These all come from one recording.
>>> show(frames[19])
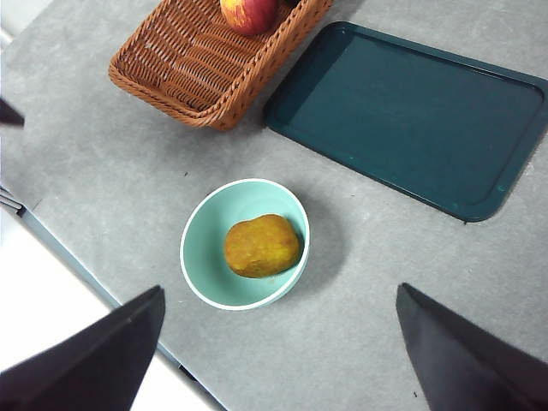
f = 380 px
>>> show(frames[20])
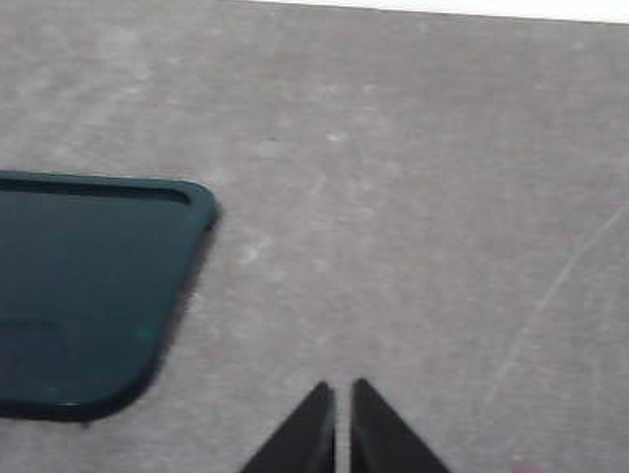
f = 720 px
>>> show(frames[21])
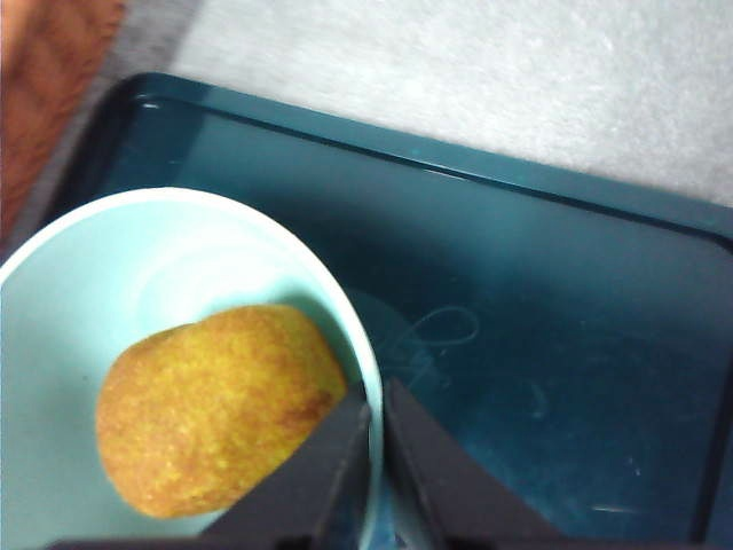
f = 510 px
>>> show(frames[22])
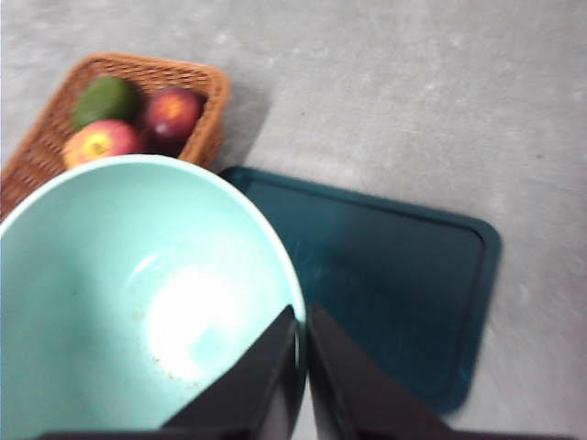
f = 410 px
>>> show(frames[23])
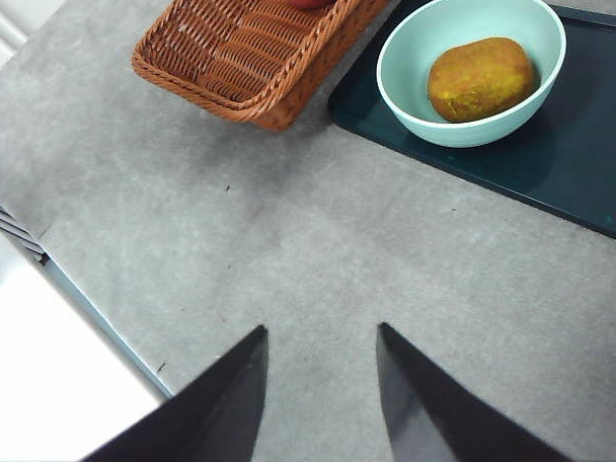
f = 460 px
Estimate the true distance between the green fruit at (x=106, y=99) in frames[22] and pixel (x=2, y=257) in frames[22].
They're about 30.0 cm apart.
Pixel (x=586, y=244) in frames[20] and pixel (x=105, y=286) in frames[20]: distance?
Just about 23.5 cm.
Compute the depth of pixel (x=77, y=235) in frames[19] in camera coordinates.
Roughly 46.1 cm from the viewpoint.
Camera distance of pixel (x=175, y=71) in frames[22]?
About 41.0 cm from the camera.
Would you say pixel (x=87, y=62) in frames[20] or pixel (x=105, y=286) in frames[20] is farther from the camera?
Pixel (x=87, y=62) in frames[20] is farther.
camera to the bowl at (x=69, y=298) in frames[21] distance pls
The camera is 15.4 cm from the bowl at (x=69, y=298) in frames[21].
